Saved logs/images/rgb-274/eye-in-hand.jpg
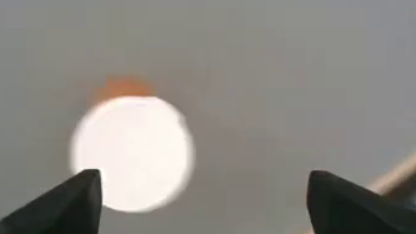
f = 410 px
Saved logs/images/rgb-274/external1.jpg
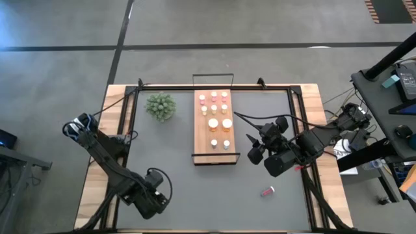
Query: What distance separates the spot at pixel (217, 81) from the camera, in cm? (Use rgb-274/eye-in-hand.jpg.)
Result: 20.6
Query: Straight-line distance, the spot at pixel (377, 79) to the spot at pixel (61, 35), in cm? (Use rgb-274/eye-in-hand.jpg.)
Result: 17.5
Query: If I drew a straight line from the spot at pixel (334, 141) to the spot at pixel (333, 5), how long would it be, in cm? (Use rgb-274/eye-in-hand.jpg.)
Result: 7.7
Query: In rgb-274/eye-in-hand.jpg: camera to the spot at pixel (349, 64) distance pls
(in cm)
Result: 23.0
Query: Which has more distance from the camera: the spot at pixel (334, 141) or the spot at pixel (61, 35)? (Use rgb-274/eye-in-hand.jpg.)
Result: spot at pixel (334, 141)
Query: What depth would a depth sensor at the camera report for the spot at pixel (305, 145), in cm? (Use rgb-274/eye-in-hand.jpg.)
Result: 23.7
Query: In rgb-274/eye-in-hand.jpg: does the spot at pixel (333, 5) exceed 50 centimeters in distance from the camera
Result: no
